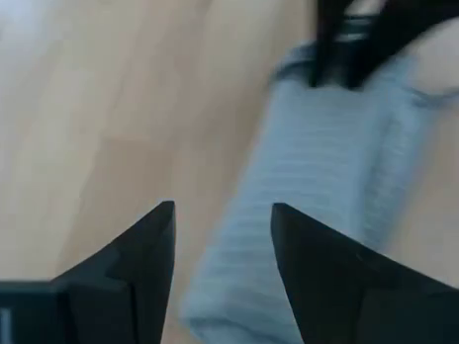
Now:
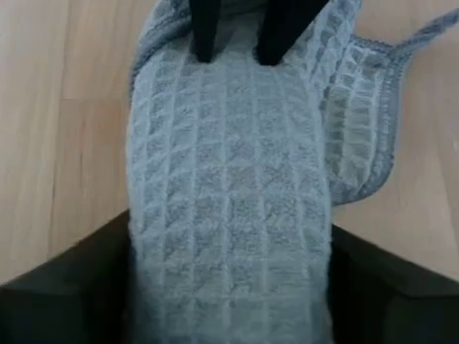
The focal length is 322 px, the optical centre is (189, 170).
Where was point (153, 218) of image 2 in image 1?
moved
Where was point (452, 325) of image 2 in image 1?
on the gripper
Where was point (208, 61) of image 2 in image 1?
moved
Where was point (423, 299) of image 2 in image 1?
on the gripper
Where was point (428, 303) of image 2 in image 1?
on the gripper
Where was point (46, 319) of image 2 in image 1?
on the gripper
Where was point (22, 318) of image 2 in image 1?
on the gripper
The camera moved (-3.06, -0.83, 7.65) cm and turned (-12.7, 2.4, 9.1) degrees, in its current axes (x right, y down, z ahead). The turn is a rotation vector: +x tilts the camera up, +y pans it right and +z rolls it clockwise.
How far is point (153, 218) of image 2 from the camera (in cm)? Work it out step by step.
Same point in image 1: it moved, so can't triangulate
Depth ≈ 7.1 cm
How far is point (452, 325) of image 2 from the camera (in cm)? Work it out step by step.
Same point in image 1: it moves with the camera, so can't triangulate
Depth ≈ 4.9 cm
